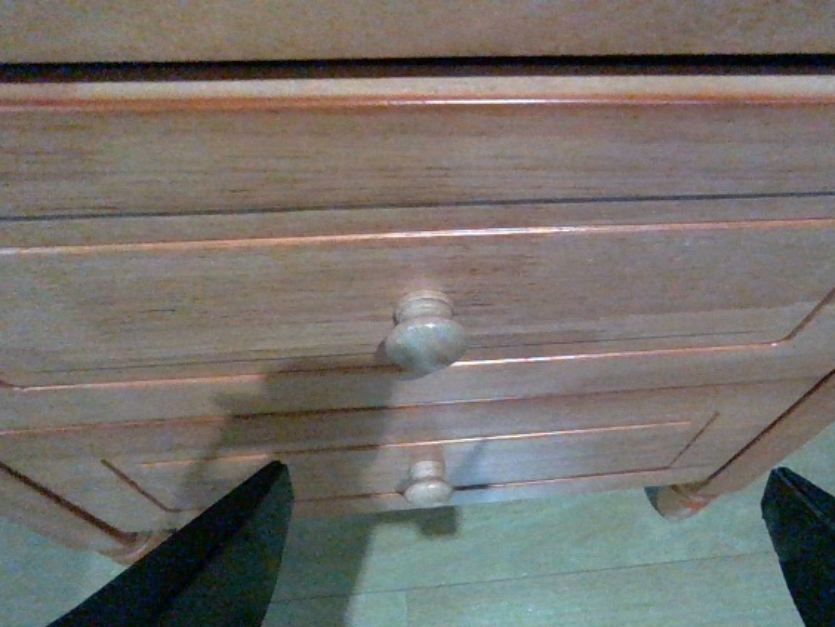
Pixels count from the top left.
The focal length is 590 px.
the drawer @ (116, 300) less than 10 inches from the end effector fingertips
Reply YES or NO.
YES

